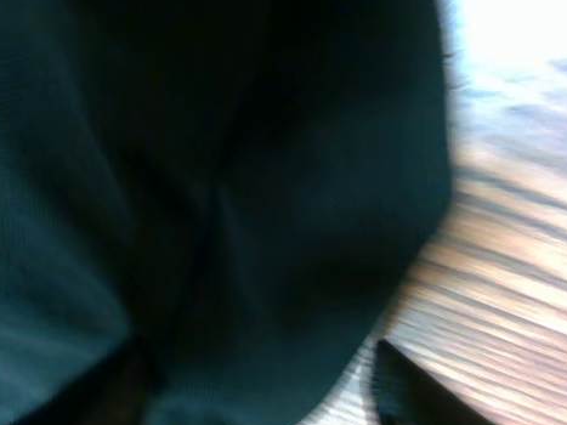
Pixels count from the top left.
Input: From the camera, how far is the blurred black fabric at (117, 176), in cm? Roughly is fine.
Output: 8 centimeters
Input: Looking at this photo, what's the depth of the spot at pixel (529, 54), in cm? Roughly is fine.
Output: 7 centimeters
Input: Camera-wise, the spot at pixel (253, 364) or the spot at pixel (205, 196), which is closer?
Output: The spot at pixel (205, 196)
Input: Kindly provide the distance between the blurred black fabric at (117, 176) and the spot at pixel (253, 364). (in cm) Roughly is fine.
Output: 6 centimeters
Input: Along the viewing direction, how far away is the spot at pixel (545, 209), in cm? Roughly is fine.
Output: 8 centimeters
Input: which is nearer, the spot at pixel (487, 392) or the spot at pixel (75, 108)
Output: The spot at pixel (75, 108)
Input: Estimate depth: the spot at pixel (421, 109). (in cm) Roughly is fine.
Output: 7 centimeters
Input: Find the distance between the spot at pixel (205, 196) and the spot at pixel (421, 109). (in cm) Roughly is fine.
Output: 5 centimeters
